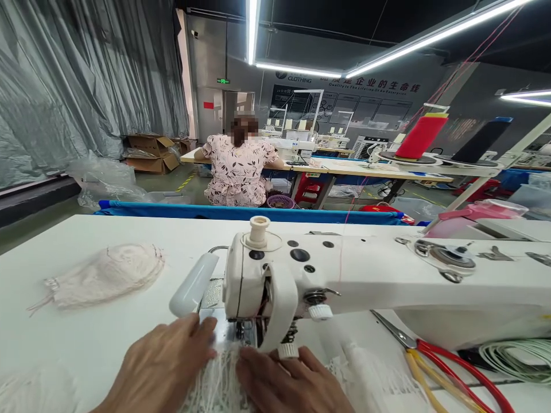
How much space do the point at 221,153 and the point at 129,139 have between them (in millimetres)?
2355

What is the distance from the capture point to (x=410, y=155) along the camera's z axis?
398 mm

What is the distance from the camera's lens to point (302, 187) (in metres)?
2.17

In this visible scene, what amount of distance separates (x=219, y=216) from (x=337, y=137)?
2915 millimetres

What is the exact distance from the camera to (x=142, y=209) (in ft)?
1.88

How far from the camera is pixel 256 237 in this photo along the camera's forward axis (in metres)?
0.15

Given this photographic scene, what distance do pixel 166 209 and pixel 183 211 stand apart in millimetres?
58

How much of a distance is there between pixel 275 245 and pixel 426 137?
421 millimetres

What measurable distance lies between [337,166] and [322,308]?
62.06 inches

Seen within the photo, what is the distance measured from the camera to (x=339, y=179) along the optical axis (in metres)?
2.08

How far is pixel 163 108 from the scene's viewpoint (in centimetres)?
318.3

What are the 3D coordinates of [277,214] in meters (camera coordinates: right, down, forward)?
(0.006, 0.039, 0.649)

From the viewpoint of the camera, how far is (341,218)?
704 millimetres

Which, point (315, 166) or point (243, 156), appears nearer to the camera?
point (243, 156)

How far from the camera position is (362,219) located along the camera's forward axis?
0.74 meters

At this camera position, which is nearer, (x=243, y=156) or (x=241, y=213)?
(x=241, y=213)

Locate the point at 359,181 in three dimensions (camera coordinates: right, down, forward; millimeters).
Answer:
(957, -387, 2147)

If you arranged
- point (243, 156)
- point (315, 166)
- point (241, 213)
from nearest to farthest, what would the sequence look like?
point (241, 213) < point (243, 156) < point (315, 166)

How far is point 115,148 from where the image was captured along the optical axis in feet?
7.08

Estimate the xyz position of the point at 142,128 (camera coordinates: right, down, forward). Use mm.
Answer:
(-2173, -1694, 2730)

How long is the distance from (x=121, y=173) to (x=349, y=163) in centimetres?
226.7

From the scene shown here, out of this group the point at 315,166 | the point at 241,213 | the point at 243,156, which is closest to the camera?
the point at 241,213
